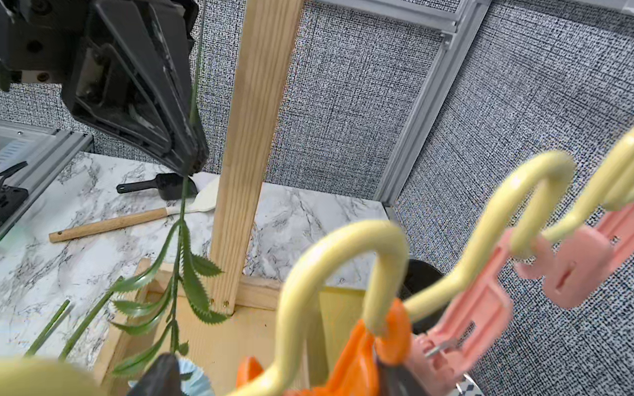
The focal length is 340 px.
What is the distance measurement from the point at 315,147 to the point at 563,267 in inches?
27.97

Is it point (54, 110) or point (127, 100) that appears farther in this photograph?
point (54, 110)

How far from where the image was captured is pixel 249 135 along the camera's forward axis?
331mm

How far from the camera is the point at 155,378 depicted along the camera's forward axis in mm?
75

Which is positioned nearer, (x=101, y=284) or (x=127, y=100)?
(x=127, y=100)

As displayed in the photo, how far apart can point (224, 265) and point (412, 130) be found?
21.46 inches

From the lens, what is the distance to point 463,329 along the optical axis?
0.316 feet

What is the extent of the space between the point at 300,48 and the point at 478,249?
67.2cm

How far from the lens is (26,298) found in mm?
413

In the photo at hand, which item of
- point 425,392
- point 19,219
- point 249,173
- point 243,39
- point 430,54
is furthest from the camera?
point 430,54

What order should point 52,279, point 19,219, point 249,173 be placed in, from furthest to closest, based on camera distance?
point 19,219
point 52,279
point 249,173

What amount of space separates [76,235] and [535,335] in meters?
0.683

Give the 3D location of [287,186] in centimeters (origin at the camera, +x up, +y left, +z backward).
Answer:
(3.1, 8.4, -86.8)

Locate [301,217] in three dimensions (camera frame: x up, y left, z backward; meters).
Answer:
(-0.037, 0.039, -0.721)

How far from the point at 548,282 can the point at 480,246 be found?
0.064 metres

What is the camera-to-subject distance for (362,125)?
0.796 m

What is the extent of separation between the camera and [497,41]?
62.9 cm

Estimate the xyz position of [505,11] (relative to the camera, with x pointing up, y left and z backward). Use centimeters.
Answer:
(30.5, -32.3, -62.0)

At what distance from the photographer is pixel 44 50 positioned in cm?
14.1

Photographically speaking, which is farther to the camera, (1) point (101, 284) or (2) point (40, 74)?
(1) point (101, 284)

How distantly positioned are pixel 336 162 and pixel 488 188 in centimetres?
34.1

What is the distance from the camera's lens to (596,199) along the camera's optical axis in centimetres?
11.6

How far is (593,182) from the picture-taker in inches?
4.64
